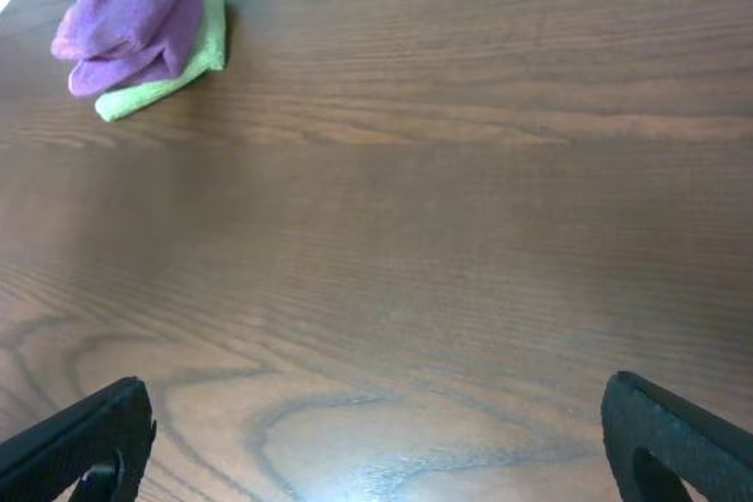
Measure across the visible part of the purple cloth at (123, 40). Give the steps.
Physical span ≈ 14.4 cm
Edges: (55, 40), (193, 40)
Span in the image = 193 - 55 = 138 px
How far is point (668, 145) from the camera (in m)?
0.27
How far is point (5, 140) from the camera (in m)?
0.61
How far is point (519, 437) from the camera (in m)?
0.24
